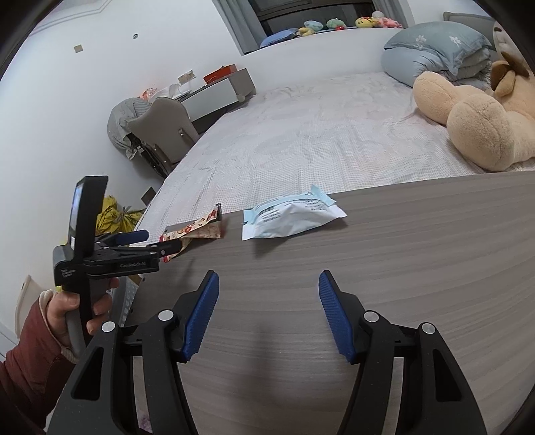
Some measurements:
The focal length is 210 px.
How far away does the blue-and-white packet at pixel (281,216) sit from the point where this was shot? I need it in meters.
Its depth is about 0.216 meters.
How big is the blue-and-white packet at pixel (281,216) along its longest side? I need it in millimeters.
111 millimeters end to end.
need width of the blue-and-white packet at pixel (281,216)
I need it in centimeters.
I'd estimate 4.4 centimeters.
